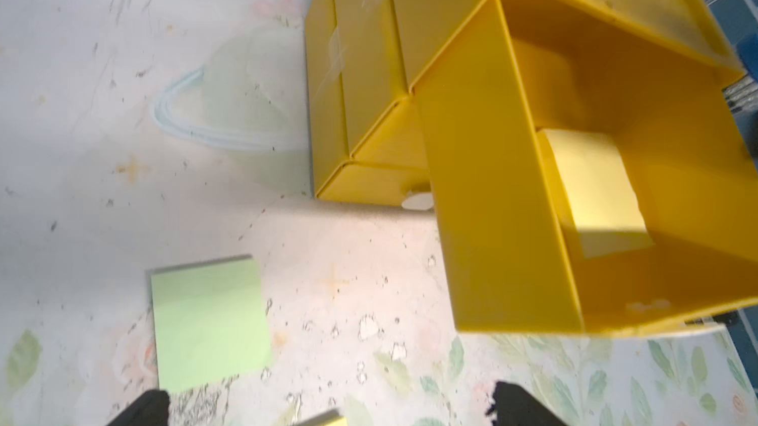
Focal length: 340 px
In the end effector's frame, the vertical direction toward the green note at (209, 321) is down.
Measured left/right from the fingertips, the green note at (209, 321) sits 3.5 inches to the left.
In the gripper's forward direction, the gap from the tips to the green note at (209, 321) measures 4.9 inches.
